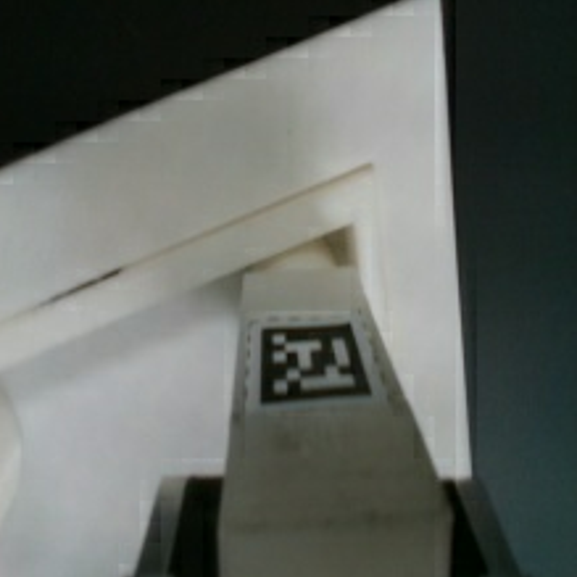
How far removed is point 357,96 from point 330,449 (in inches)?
2.30

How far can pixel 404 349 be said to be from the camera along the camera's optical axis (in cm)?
11.6

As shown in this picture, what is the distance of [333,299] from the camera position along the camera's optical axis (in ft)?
0.311

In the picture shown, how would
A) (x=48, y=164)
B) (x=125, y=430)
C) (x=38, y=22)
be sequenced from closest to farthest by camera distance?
(x=48, y=164) < (x=38, y=22) < (x=125, y=430)

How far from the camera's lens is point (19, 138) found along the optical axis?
12.9 cm

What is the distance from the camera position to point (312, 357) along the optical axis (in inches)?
3.13

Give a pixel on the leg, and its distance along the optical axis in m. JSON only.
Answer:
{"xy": [314, 391], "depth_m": 0.073}

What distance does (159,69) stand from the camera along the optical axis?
12.7cm

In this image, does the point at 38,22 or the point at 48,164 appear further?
the point at 38,22

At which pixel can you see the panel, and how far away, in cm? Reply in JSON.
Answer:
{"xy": [151, 259], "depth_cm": 10.9}

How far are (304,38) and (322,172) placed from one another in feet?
0.110

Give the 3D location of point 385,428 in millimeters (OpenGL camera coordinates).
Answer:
(15, -12, -66)

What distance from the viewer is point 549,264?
145 mm

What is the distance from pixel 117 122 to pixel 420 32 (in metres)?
0.075

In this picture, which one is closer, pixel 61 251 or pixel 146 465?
pixel 61 251

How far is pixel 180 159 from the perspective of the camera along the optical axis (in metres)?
0.104

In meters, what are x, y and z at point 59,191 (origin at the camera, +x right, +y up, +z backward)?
(-0.057, 0.014, -0.104)

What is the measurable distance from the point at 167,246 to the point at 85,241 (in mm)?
20

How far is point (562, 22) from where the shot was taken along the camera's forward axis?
13.1 cm
